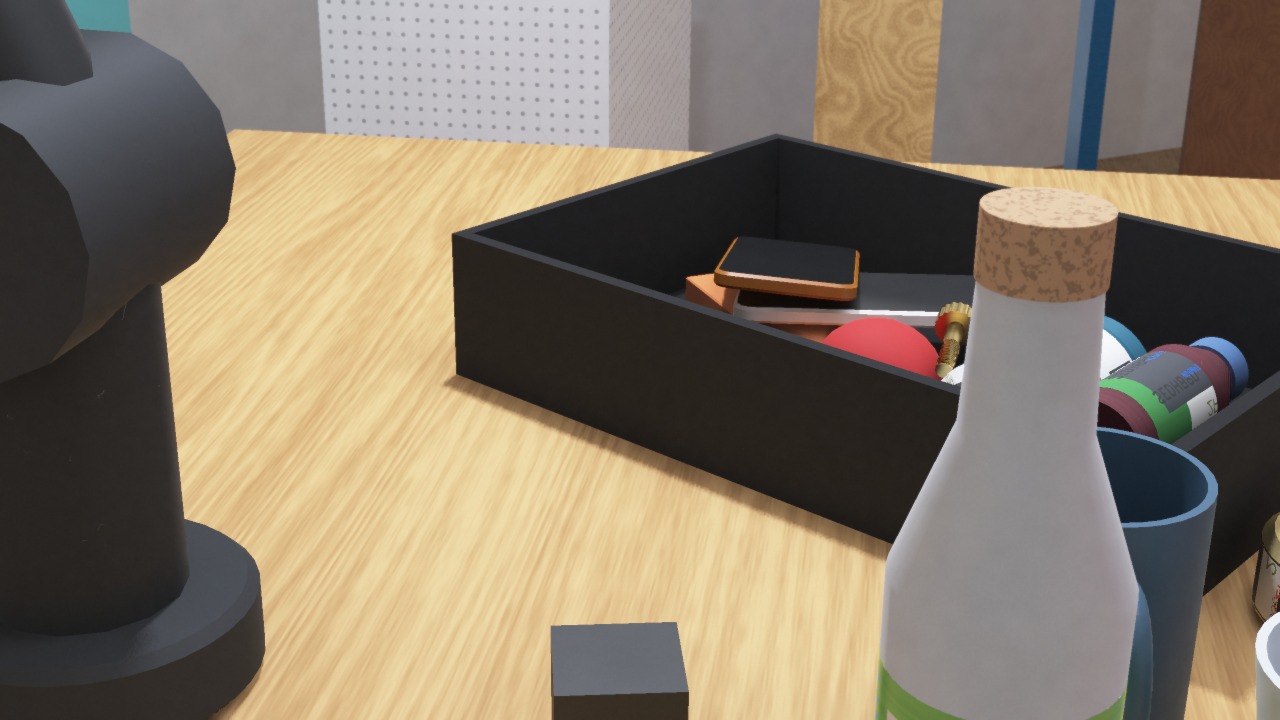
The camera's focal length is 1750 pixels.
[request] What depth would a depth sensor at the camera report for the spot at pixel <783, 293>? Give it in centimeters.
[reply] 85.2
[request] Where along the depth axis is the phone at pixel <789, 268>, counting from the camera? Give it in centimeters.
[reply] 88.4
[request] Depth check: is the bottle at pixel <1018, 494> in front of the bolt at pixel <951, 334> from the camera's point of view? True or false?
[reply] true
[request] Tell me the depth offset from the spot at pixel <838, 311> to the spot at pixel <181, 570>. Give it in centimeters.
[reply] -24.1
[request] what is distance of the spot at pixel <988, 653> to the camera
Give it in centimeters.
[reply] 39.8
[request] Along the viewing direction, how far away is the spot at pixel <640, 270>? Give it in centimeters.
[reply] 96.7
